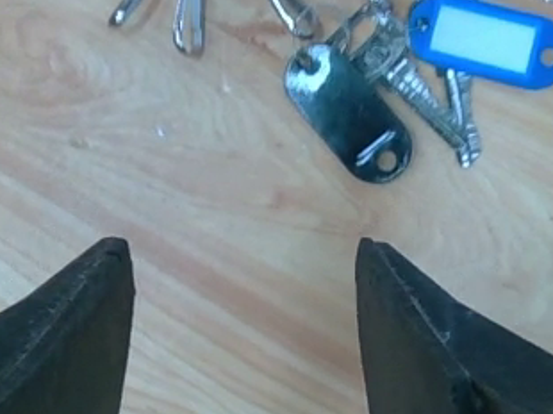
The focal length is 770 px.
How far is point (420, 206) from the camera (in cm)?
23.6
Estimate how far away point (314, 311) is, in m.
0.239
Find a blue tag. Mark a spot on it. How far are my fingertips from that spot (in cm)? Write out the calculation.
Where the fingertips would meet: pixel (216, 256), depth ~ 14.9 cm
Blue tag: pixel (478, 38), depth ~ 23.0 cm
Forward = object depth - fingertip depth = 23.0 - 14.9 = 8.1 cm
Right of the fingertips ~ 7.6 cm
Down from the fingertips ~ -5.6 cm
Distance = sqrt(forward**2 + right**2 + down**2) = sqrt(8.1**2 + 7.6**2 + (-5.6)**2) = 12.4 cm
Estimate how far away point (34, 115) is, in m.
0.252
